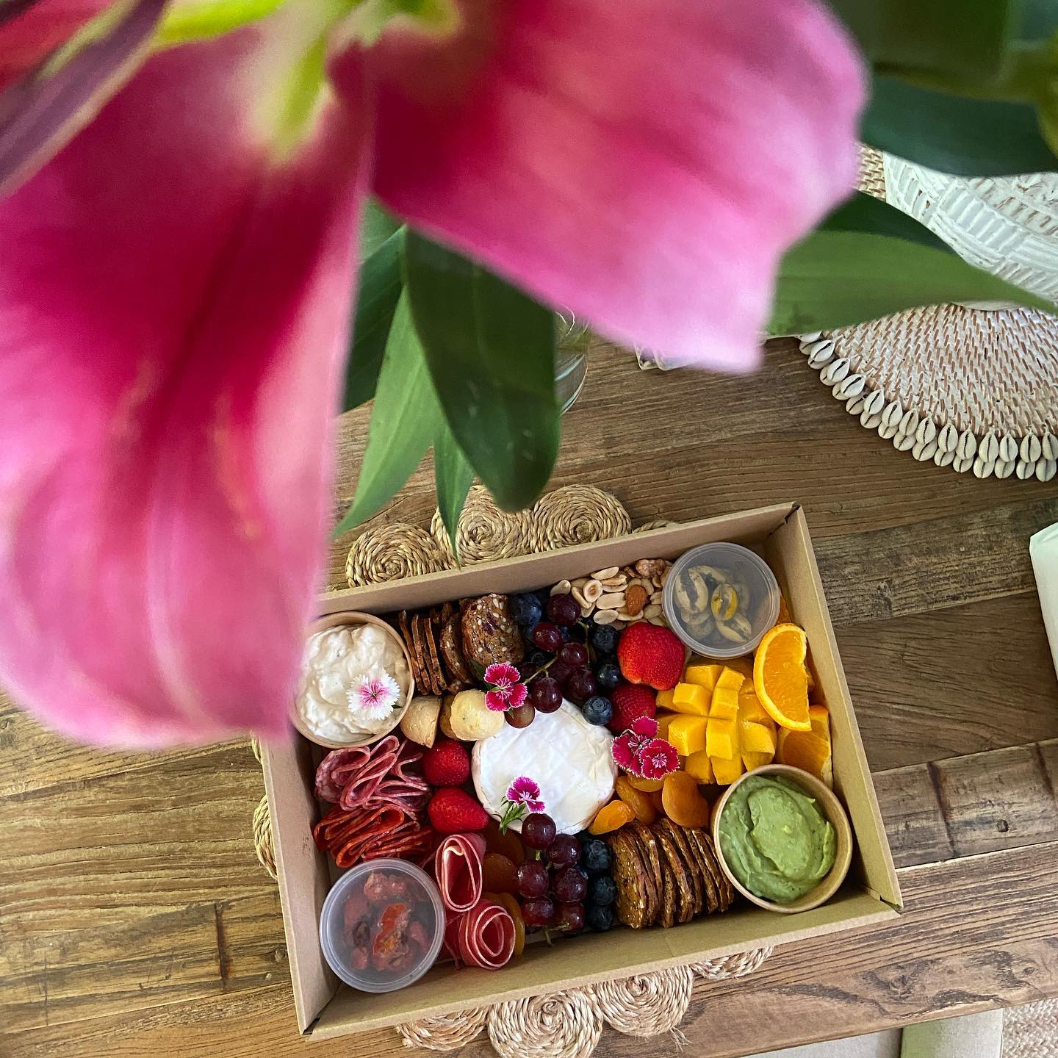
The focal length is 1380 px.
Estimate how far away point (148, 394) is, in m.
0.362
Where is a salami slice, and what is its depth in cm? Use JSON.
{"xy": [461, 871], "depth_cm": 80.4}
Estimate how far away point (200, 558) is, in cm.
35.2
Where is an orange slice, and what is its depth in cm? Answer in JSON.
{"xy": [783, 676], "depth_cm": 79.7}
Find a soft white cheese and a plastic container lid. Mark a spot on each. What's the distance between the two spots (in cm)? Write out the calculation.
Soft white cheese: pixel (550, 766), depth ≈ 82.2 cm
Plastic container lid: pixel (370, 920), depth ≈ 79.5 cm
Gap across the image ≈ 13.4 cm
Depth gap = 82.2 - 79.5 = 2.7 cm
Straight-line distance = √(gap across the image² + depth gap²) = √(13.4² + 2.7²) = 13.7 cm
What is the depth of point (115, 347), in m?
0.363
